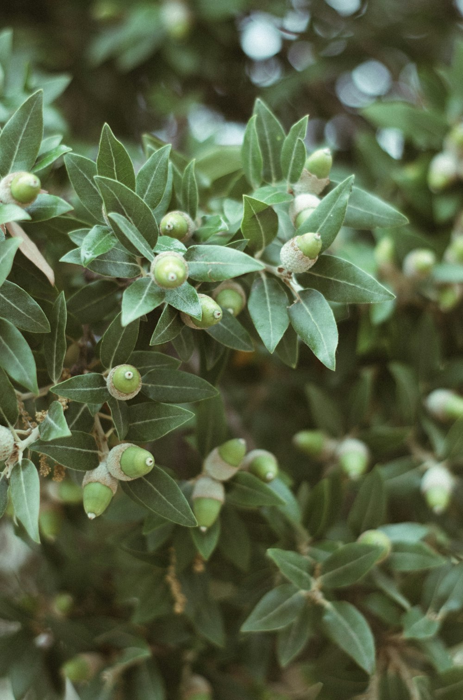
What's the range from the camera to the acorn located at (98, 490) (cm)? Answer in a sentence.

The distance from the camera to the acorn located at (98, 490) is 33.3 centimeters.

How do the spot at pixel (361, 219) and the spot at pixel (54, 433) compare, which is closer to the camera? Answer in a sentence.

Of the spot at pixel (361, 219) and the spot at pixel (54, 433), the shallower in depth is the spot at pixel (54, 433).

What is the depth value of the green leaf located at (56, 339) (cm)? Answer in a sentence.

The distance from the camera to the green leaf located at (56, 339) is 34.3 centimeters.

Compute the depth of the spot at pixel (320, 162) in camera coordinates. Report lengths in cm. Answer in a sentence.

Seen from the camera, the spot at pixel (320, 162) lies at a depth of 36.0 centimeters.

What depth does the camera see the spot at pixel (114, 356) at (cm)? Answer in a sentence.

Seen from the camera, the spot at pixel (114, 356) lies at a depth of 33.9 centimeters.

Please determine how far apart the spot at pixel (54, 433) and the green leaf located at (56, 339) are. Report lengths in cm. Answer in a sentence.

Going straight from the spot at pixel (54, 433) to the green leaf located at (56, 339) covers 4.1 centimeters.

